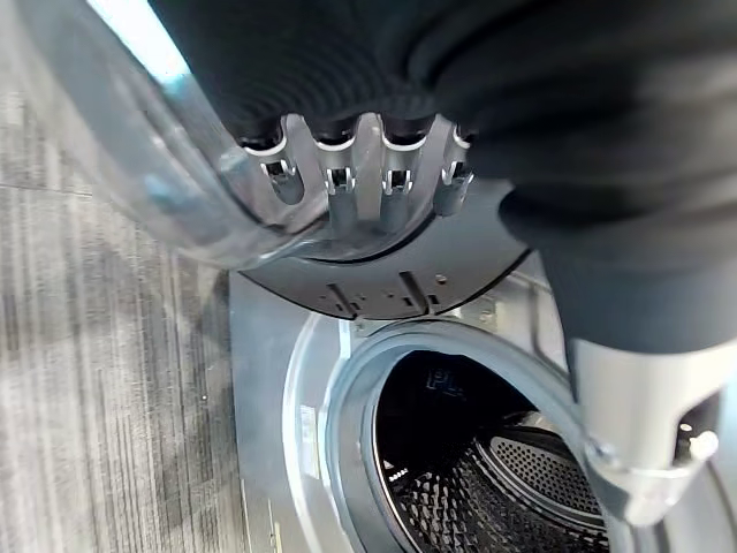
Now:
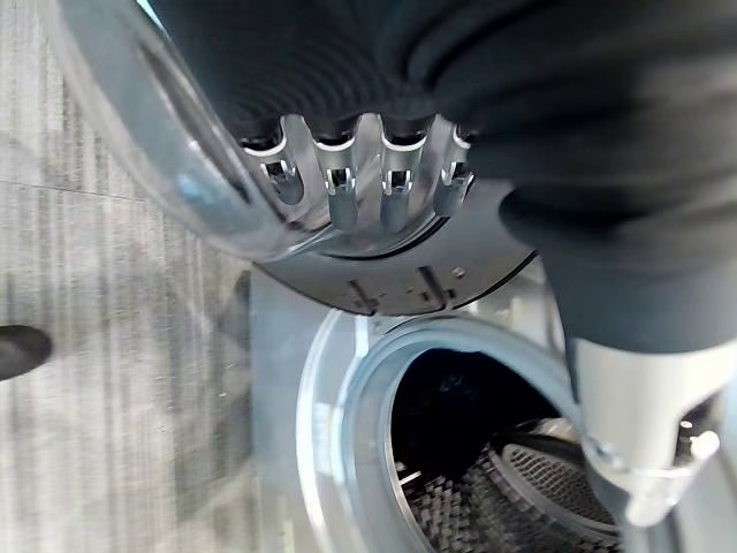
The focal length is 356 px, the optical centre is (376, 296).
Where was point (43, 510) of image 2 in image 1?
[19, 523]
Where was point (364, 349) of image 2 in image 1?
[347, 351]
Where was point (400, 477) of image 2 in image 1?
[386, 476]
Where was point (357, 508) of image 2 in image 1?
[344, 510]
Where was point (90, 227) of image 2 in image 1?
[55, 228]
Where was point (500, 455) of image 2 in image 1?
[486, 448]
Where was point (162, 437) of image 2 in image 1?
[141, 444]
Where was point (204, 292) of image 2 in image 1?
[180, 292]
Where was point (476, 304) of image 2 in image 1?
[459, 309]
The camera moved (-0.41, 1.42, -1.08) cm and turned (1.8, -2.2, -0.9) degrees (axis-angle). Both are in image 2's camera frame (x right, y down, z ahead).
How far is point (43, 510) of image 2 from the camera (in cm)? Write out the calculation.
Same point in image 1: (19, 523)
Lens distortion: too large to triangulate
Depth ≈ 44.6 cm
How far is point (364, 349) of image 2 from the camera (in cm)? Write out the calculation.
Same point in image 1: (347, 351)
Lens distortion: small
Without the rotation = (347, 351) rotated by (-1.8, 2.2, 0.9) degrees = (360, 362)
Parallax in y = 362 - 349 = 13 px
Pixels from centre = 362 - 296 = 66 px
Depth = (focal length · move down - pixels from centre · move ahead) / parallax = (356 · 1.42 - 66 · (-1.08)) / 13 = (505.52 - (-71.28)) / 13 = 576.8 / 13 = 44.4 cm
